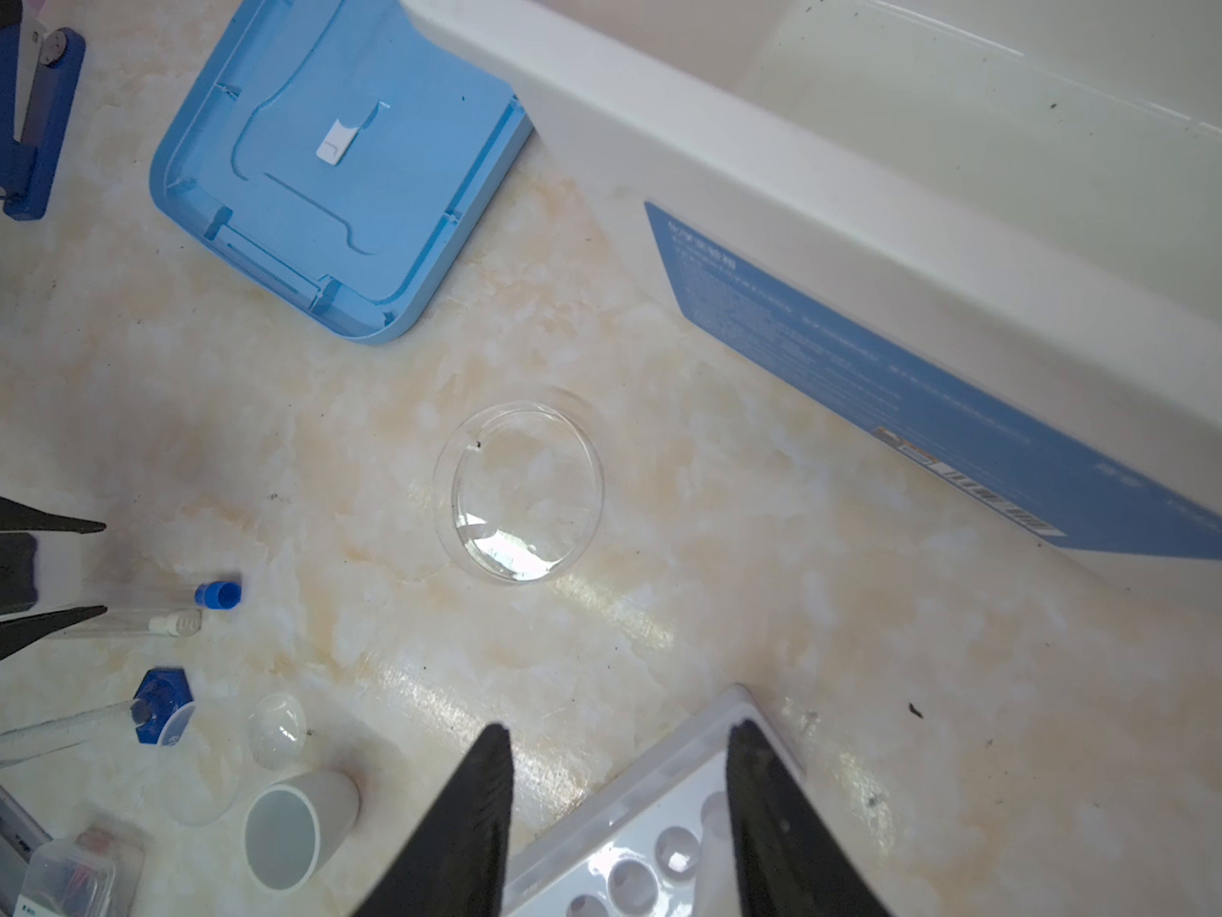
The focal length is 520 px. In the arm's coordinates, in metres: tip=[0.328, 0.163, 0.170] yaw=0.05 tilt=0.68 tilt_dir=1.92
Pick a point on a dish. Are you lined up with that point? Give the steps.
Dish: pixel (520, 491)
Where the gripper would land if it went straight down: (686, 631)
Gap right in the image ~ -0.087 m
Gap up in the image ~ 0.066 m
Image right, in the arm's axes = (cos(yaw), sin(yaw)) = (cos(0.05), sin(0.05)) = (0.999, 0.050)
Image up, in the arm's axes = (-sin(yaw), cos(yaw)) = (-0.050, 0.999)
Move = gap right * image right + gap up * image up = -0.087 * (0.999, 0.050) + 0.066 * (-0.050, 0.999) = (-0.090, 0.062) m
New position = tip + move = (0.328, 0.163) + (-0.090, 0.062) = (0.238, 0.225) m
Distance to move = sqrt((-0.090)**2 + 0.062**2) = 0.109 m
Lined up (within 0.02 m)? 0.109 >= 0.02, so no
